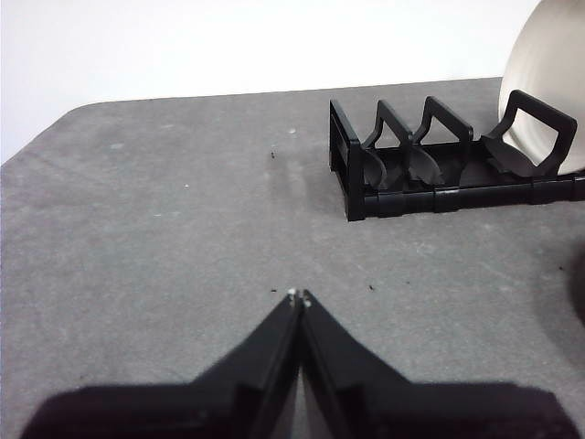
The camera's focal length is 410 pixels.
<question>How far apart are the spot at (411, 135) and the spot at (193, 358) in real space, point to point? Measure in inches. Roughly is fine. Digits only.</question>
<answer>10</answer>
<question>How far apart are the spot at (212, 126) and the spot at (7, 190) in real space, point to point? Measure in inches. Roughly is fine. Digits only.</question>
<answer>11</answer>
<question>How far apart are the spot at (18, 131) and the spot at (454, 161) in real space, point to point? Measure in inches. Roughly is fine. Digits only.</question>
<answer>29</answer>
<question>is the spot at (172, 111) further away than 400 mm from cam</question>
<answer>yes</answer>
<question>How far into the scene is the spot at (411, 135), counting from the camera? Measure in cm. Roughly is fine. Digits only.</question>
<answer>37</answer>
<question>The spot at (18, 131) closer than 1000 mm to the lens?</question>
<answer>yes</answer>
